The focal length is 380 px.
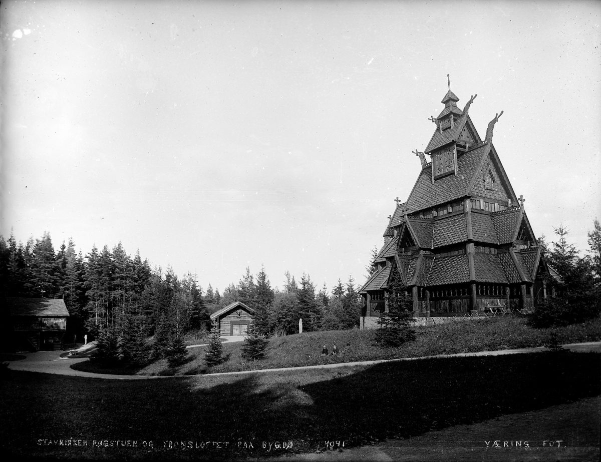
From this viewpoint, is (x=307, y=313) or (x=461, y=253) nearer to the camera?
(x=461, y=253)

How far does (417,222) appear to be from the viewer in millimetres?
31391

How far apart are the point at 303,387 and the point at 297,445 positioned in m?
6.64

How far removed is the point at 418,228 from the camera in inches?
1222

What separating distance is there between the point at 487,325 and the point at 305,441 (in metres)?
17.2

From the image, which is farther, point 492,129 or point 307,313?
point 307,313

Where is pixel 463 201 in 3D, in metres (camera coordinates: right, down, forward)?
(12.85, -2.30, 29.89)

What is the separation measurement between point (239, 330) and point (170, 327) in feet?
49.2

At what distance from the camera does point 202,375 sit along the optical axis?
78.7 feet

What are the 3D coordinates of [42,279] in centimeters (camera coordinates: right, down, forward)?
(-2917, 549, 4272)

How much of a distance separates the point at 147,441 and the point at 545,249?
98.9ft

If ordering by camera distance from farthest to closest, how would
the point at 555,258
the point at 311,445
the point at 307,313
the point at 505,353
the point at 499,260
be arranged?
1. the point at 307,313
2. the point at 499,260
3. the point at 555,258
4. the point at 505,353
5. the point at 311,445

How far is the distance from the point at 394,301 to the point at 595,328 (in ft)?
31.5

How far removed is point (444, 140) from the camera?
108ft

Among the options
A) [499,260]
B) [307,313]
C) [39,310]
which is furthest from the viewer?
[307,313]

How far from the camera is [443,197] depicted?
31562 mm

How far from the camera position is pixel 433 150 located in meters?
33.9

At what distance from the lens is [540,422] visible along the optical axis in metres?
9.92

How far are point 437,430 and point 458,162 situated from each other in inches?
1053

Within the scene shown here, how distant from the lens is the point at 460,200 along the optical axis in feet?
99.0

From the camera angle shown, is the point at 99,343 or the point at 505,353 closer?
the point at 505,353

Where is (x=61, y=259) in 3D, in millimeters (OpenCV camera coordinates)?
(-31519, 3770, 49938)

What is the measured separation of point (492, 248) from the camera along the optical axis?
29.0m
